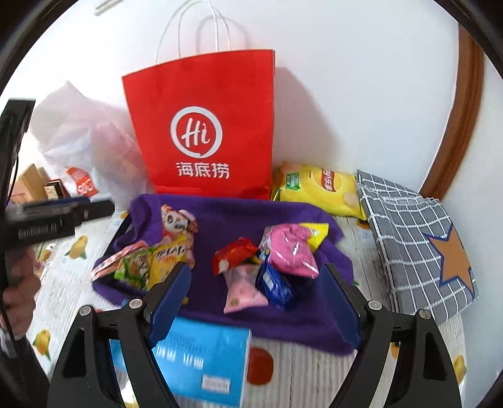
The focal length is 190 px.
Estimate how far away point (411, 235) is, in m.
0.284
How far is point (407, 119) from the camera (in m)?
0.298
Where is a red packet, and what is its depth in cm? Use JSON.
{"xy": [234, 254], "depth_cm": 24.8}
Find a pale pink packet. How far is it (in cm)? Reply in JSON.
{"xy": [244, 287], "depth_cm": 22.8}
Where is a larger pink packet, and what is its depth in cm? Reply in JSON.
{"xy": [291, 251], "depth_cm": 22.8}
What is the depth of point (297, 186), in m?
0.339
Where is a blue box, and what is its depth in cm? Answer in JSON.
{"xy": [204, 367], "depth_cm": 13.2}
